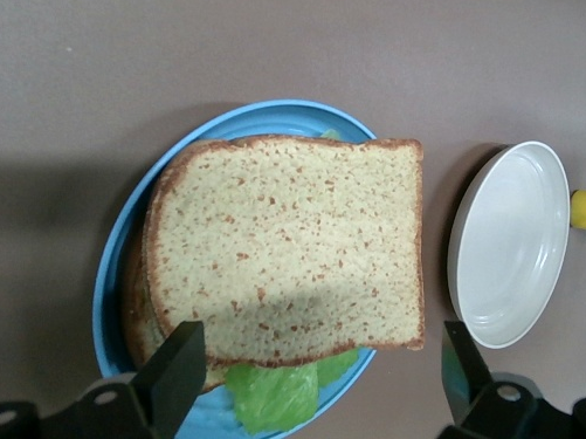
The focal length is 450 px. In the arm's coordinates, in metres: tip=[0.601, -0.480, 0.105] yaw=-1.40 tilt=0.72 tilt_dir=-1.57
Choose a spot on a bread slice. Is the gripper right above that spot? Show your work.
Bread slice: pixel (282, 240)
Going straight down, the gripper lands at: (243, 279)
Offset right in the image ~ 0.021 m
Offset up in the image ~ 0.014 m
Image right, in the arm's axes = (cos(yaw), sin(yaw)) = (cos(-1.40), sin(-1.40)) = (0.170, -0.985)
Image up, in the arm's axes = (-sin(yaw), cos(yaw)) = (0.985, 0.170)
Move = offset right * image right + offset up * image up = 0.021 * (0.170, -0.985) + 0.014 * (0.985, 0.170) = (0.017, -0.018) m
New position = tip + move = (0.601, -0.480) + (0.017, -0.018) = (0.618, -0.498) m
Length of the move = sqrt(0.017**2 + (-0.018)**2) = 0.025 m
Lined up (within 0.02 m)? 0.025 >= 0.02, so no
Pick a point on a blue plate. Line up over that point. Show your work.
Blue plate: pixel (303, 117)
Going straight down, the gripper lands at: (243, 279)
Offset right in the image ~ 0.064 m
Offset up in the image ~ 0.067 m
Image right, in the arm's axes = (cos(yaw), sin(yaw)) = (cos(-1.40), sin(-1.40)) = (0.170, -0.985)
Image up, in the arm's axes = (-sin(yaw), cos(yaw)) = (0.985, 0.170)
Move = offset right * image right + offset up * image up = 0.064 * (0.170, -0.985) + 0.067 * (0.985, 0.170) = (0.077, -0.052) m
New position = tip + move = (0.601, -0.480) + (0.077, -0.052) = (0.678, -0.532) m
Length of the move = sqrt(0.077**2 + (-0.052)**2) = 0.093 m
Lined up before the move (within 0.02 m)? 0.093 >= 0.02, so no
